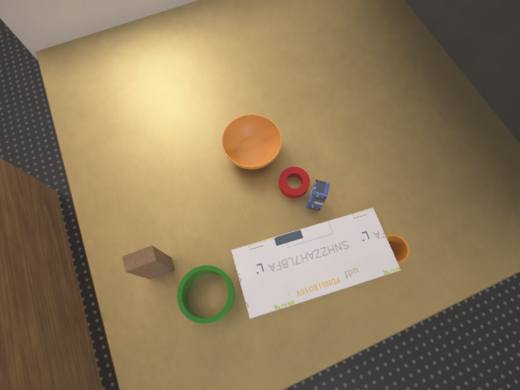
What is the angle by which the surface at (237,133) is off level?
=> 46°
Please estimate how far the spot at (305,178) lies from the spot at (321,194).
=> 9 centimeters
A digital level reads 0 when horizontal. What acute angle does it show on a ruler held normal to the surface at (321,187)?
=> 90°
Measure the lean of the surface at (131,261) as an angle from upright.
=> 90°
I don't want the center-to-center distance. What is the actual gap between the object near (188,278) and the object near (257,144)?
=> 19 centimeters
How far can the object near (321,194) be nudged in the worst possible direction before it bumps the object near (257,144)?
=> 9 centimeters
